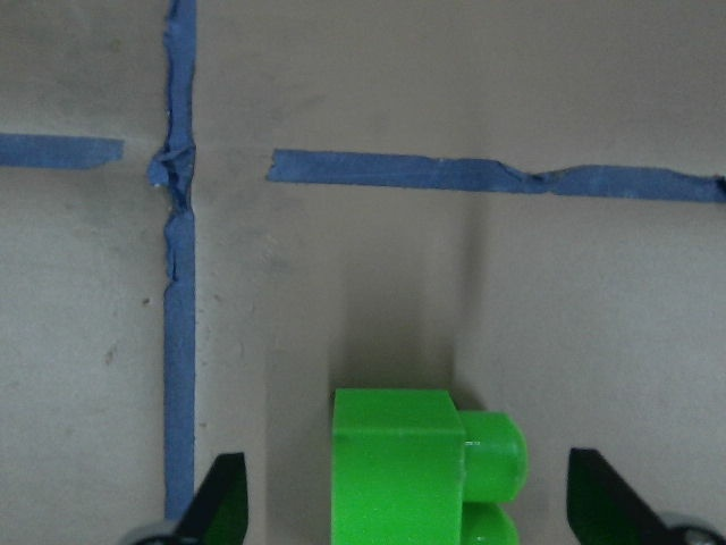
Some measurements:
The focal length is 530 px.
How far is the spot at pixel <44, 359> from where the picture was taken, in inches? Approximately 7.0 in.
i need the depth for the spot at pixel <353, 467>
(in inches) 5.8 in from the camera.
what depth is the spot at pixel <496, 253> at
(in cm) About 17.3 cm.
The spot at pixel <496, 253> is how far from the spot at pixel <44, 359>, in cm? roughly 15.5 cm
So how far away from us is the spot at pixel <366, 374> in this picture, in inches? Roughly 7.0 in.
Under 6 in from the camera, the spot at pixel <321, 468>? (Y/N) N
